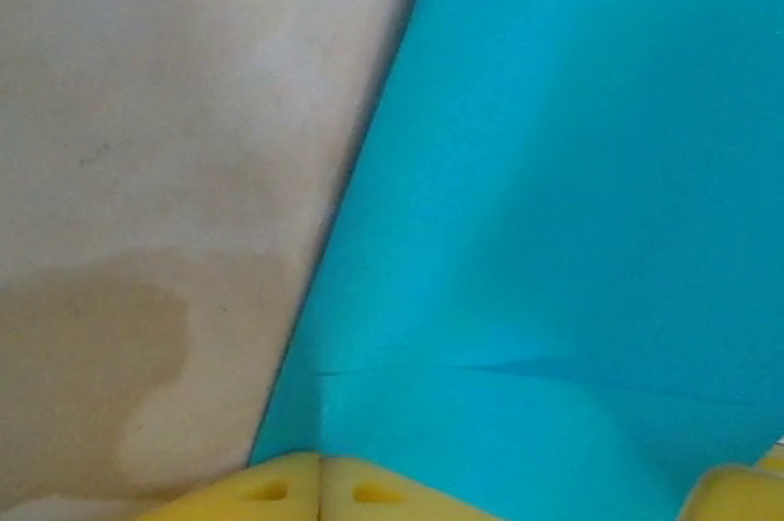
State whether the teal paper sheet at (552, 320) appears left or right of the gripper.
right
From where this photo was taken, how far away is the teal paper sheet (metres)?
approximately 0.111 m
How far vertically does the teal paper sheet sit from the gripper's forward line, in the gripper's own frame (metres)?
0.010 m up
